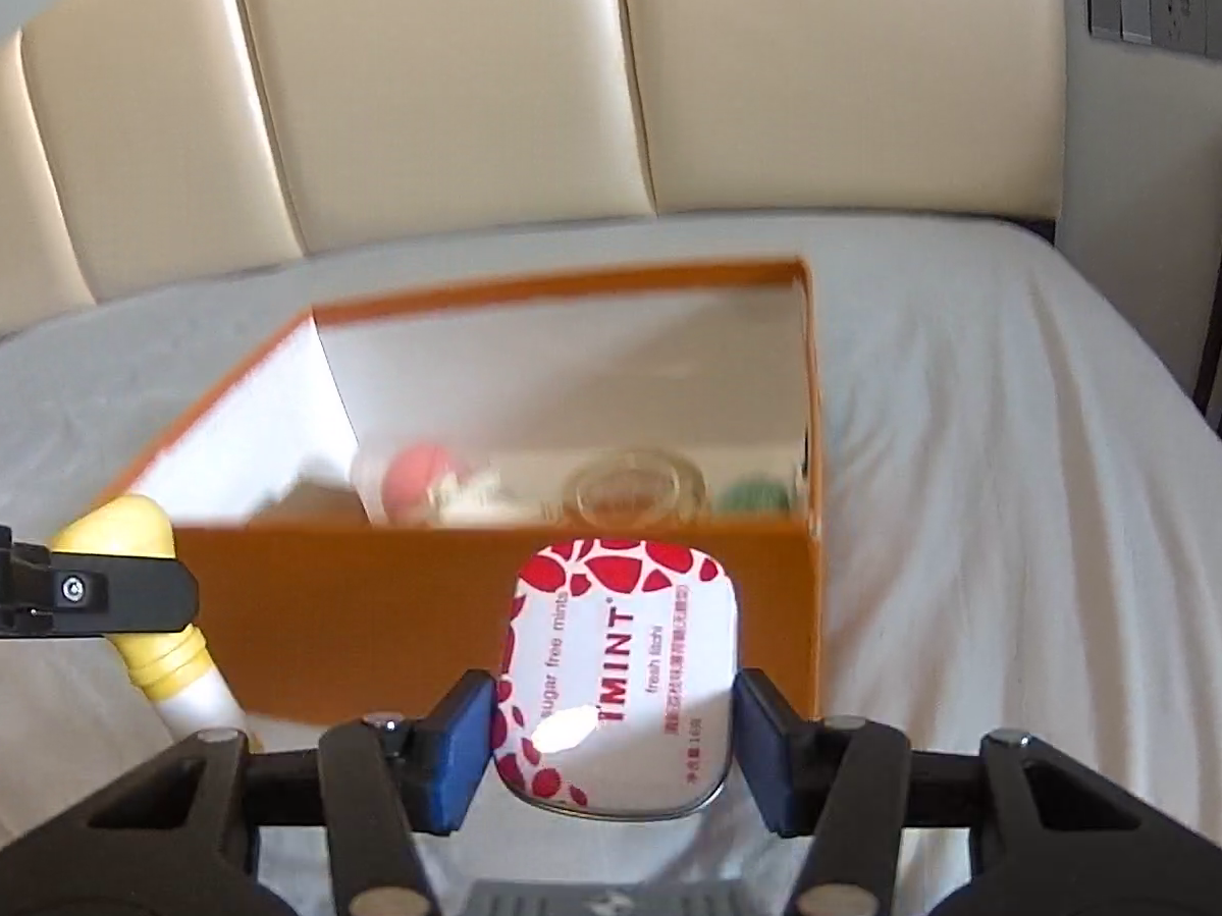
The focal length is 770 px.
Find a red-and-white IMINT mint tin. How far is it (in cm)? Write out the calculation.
Pixel: (625, 676)
Endpoints: (500, 671), (731, 689)
Size in the image = sqrt((731 - 500)**2 + (689 - 671)**2) = 232 px
True size ~ 4.1 cm
Depth = focal length * true size / size in the image = 770 * 4.1 / 232 = 13.6 cm
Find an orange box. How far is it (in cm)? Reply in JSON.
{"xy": [385, 625], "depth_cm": 24.7}
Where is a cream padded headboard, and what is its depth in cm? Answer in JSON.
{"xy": [528, 74], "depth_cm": 71.6}
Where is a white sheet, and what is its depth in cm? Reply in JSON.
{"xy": [1038, 533], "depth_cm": 32.8}
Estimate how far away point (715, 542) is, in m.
0.197
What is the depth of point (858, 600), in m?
0.318
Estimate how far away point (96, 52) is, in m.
0.743
